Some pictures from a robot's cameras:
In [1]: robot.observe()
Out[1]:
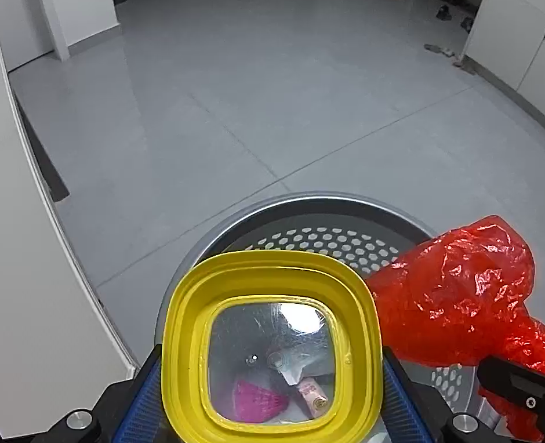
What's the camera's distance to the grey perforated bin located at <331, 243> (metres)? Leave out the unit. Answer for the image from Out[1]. 0.345
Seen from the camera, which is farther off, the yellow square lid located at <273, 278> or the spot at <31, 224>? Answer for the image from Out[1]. spot at <31, 224>
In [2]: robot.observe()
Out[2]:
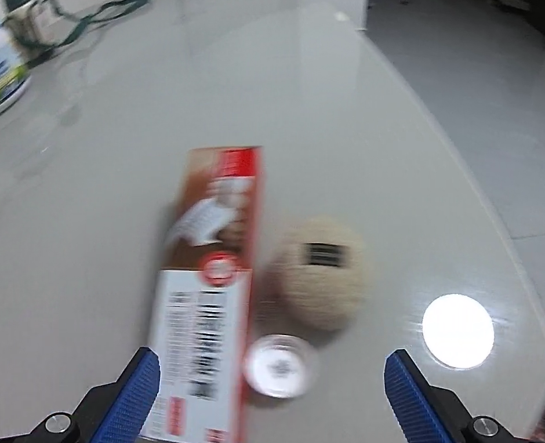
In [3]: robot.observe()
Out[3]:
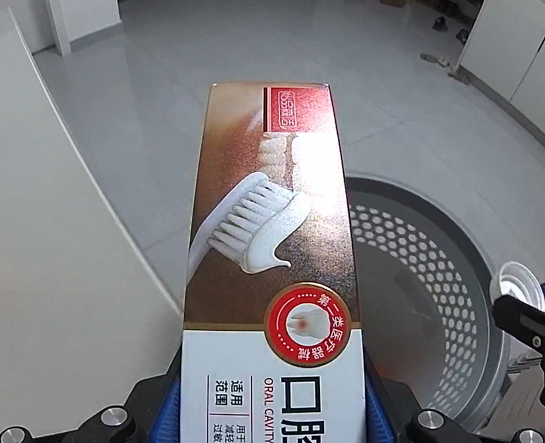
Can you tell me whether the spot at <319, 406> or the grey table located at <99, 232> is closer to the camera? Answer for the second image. spot at <319, 406>
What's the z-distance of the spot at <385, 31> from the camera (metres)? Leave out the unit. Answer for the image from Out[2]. 2.306
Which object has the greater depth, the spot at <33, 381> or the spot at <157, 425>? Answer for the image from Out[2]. spot at <33, 381>
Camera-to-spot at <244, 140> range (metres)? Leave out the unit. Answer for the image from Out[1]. 1.391
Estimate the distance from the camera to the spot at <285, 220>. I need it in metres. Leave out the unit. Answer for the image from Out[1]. 0.315
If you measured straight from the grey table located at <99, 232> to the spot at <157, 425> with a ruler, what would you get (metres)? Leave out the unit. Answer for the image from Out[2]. 0.191
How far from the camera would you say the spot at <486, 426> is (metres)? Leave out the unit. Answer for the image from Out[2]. 0.065
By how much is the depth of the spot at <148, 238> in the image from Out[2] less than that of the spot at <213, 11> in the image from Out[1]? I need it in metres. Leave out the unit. 1.911
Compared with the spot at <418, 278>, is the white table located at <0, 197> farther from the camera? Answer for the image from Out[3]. Nope.
